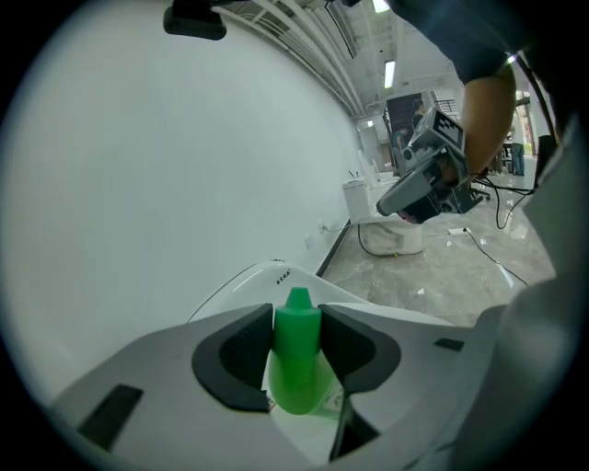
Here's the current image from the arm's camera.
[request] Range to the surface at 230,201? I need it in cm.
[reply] 74.8 cm, roughly.
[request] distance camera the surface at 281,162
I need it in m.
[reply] Estimated at 1.062 m.
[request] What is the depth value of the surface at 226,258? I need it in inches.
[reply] Roughly 28.2 in.
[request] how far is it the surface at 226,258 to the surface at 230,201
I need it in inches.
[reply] Straight line: 12.8 in.
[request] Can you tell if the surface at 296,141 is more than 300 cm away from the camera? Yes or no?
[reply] no
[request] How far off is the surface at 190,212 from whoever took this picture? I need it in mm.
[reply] 586 mm, roughly.
